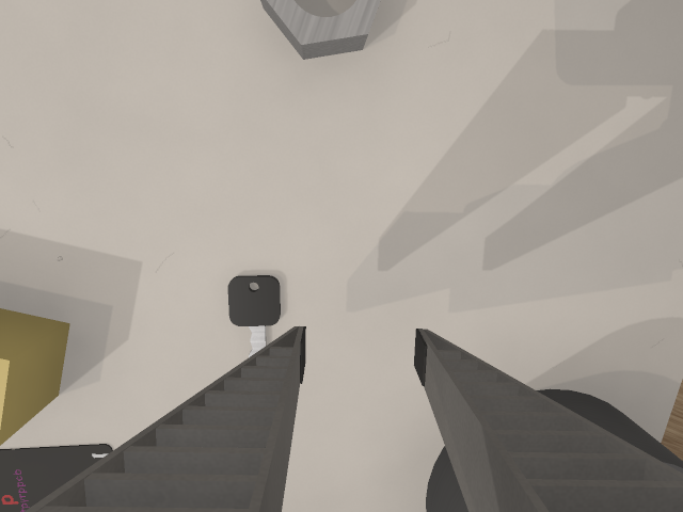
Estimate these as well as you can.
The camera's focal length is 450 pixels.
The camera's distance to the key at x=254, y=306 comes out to 0.181 m.
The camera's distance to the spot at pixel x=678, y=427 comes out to 0.205 m.
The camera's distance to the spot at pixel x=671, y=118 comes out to 0.178 m.
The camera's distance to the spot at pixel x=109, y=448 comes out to 0.192 m.
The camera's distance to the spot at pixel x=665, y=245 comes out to 0.187 m.
